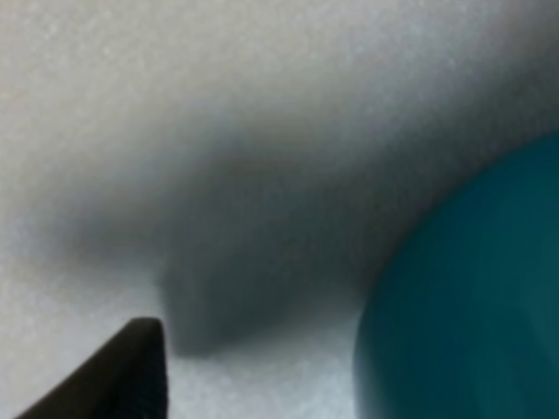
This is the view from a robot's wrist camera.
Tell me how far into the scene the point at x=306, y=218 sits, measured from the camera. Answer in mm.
126 millimeters

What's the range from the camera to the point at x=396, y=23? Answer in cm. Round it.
11 centimeters

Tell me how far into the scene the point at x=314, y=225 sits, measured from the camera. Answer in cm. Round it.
13 centimeters

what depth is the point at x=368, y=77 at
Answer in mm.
114 millimeters

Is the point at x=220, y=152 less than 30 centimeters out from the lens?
yes

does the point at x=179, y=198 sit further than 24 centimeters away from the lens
no

